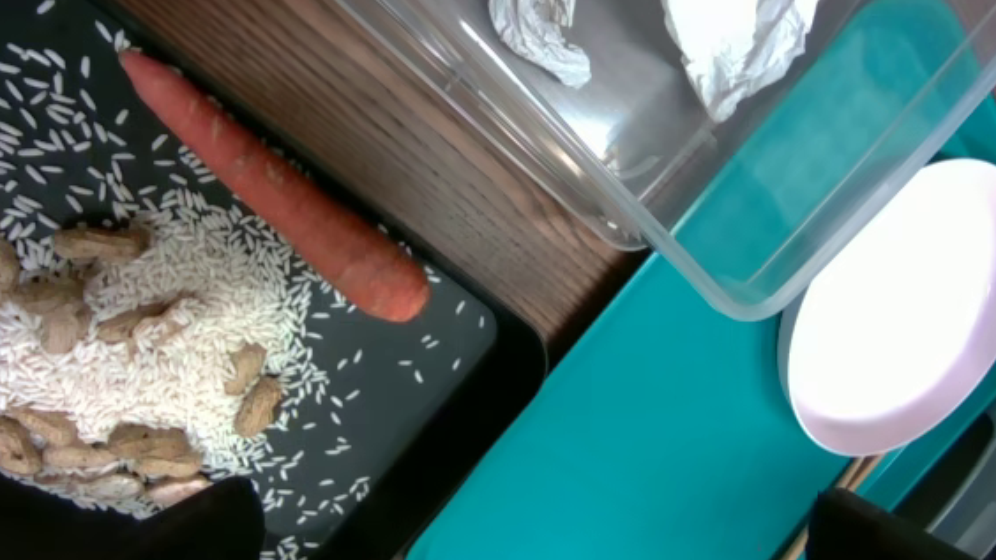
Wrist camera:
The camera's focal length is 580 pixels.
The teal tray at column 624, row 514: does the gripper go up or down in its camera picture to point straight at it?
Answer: Down.
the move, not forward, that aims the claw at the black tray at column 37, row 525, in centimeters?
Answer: 19.8cm to the left and 10.6cm down.
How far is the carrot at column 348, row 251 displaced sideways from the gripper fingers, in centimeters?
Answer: 6.9cm to the left.
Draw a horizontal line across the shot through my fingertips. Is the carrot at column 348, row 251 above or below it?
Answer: Above.
